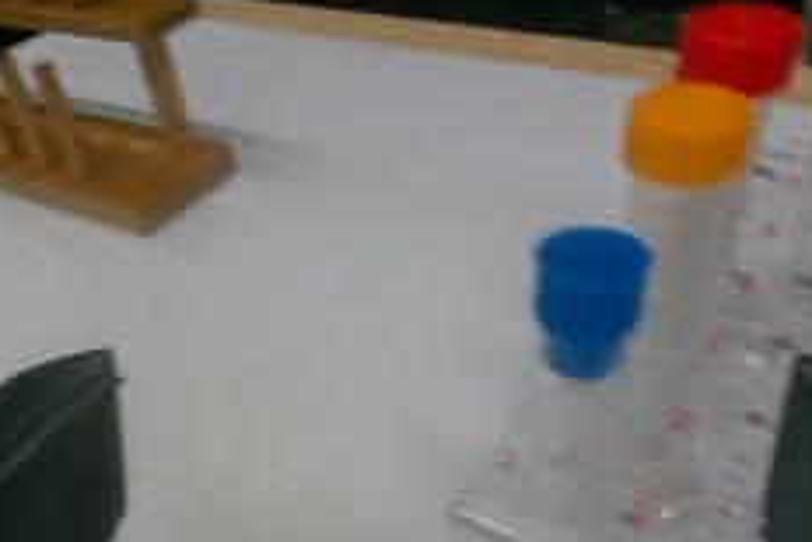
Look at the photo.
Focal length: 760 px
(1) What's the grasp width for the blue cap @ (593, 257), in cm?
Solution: 1.4 cm
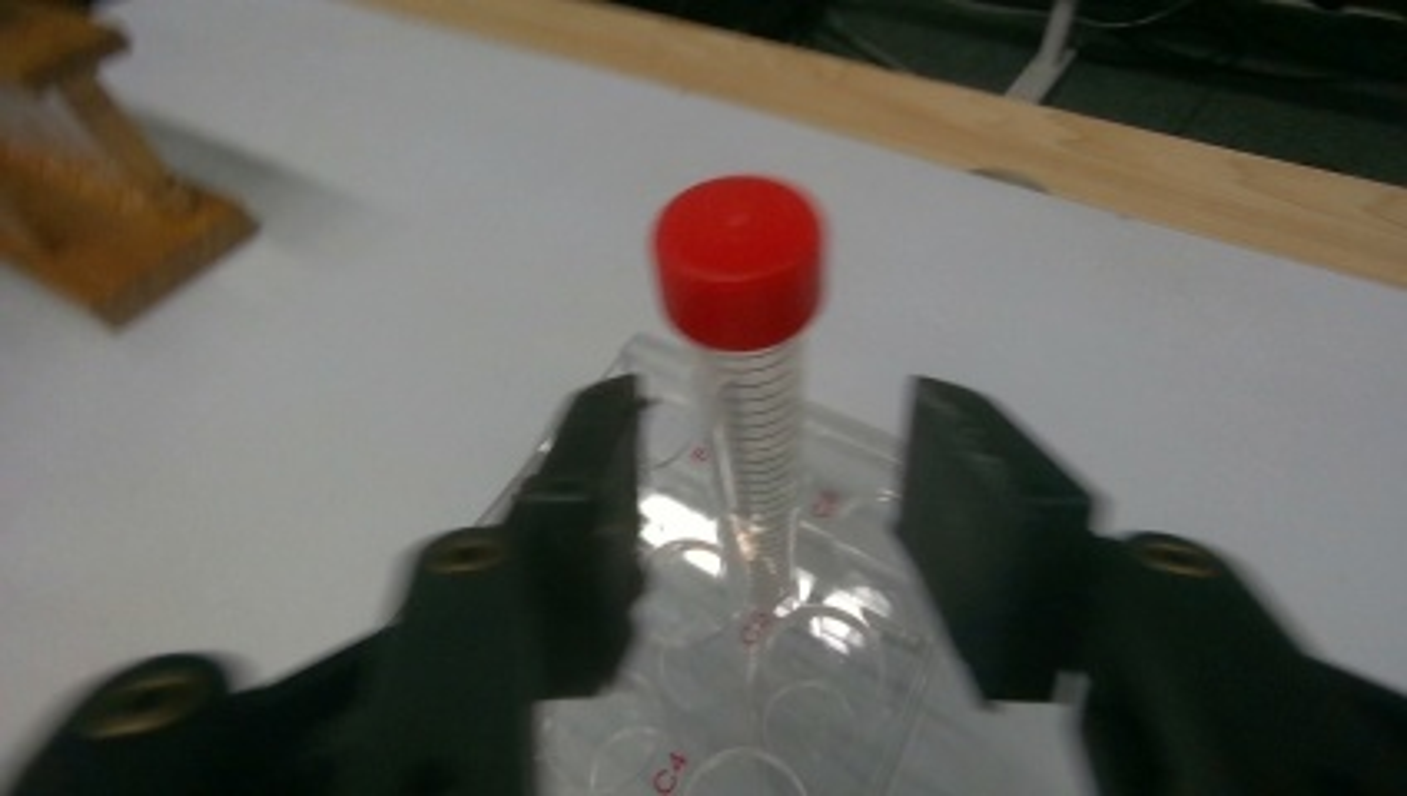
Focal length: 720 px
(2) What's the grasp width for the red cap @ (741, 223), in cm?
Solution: 1.8 cm
